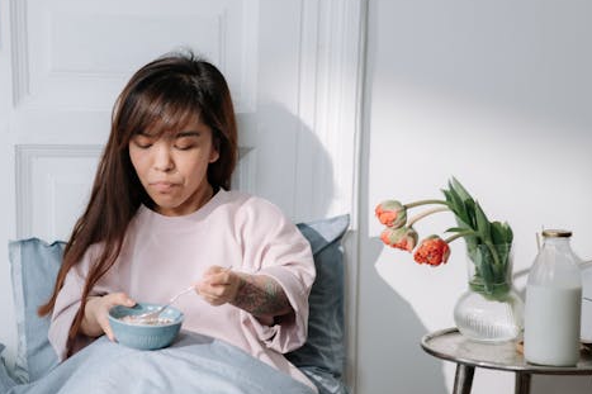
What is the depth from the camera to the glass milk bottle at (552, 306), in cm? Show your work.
Edges: (553, 229), (550, 366)
Physical size parallel to the image plane ~ 26.3 cm
Size in pixels = sqrt((553 - 550)**2 + (366 - 229)**2) = 137 px
Focal length ~ 860 px
Depth = focal length * physical size / size in pixels = 860 * 26.3 / 137 = 165.1 cm
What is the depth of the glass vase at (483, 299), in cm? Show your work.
Edges: (485, 245), (485, 343)
Physical size parallel to the image plane ~ 20.1 cm
Size in pixels = 343 - 245 = 98 px
Depth = focal length * physical size / size in pixels = 860 * 20.1 / 98 = 176.4 cm
